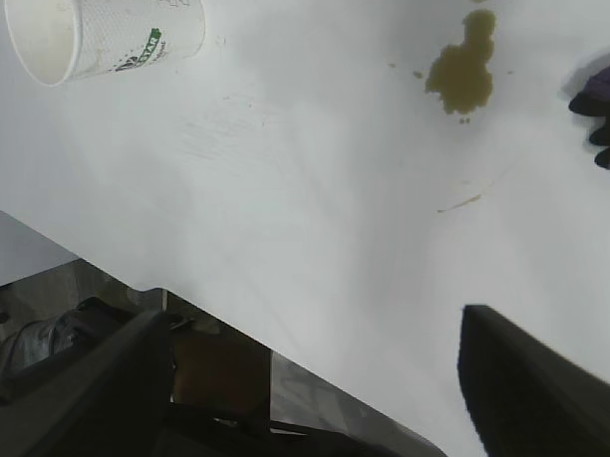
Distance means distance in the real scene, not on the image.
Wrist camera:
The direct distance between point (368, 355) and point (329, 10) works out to 241 millimetres.
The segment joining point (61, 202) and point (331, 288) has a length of 363 millimetres.
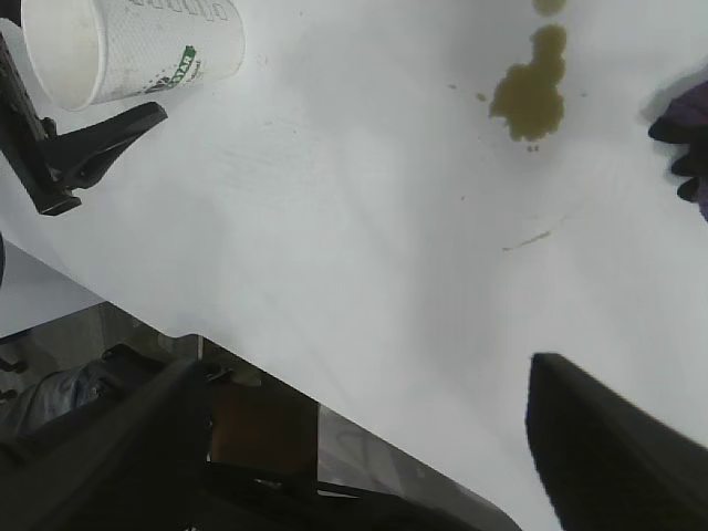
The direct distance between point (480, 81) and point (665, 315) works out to 149 millimetres.
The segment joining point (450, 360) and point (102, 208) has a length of 375 millimetres.
